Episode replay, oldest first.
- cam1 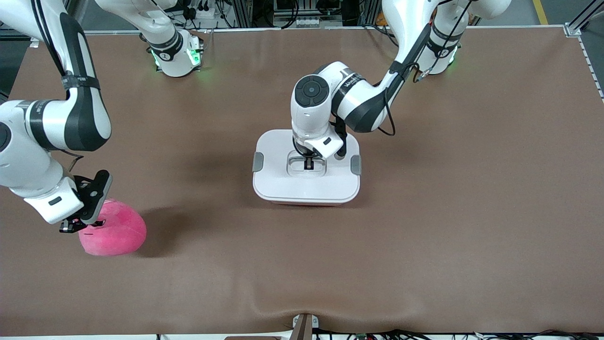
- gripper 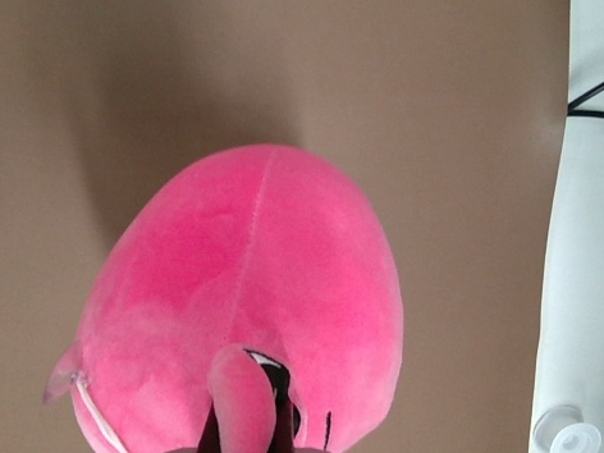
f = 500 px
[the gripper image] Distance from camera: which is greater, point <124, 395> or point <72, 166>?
I'd go with point <72, 166>.
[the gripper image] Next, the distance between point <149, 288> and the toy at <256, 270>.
About 4.2 cm.
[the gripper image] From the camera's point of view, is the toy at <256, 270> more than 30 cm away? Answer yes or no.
No.
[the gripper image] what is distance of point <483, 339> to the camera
Its depth is about 47.3 cm.
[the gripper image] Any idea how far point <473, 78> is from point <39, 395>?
About 44.6 cm, straight-line.
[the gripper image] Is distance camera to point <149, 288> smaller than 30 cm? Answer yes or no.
Yes.
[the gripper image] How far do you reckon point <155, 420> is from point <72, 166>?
They're about 26.3 cm apart.
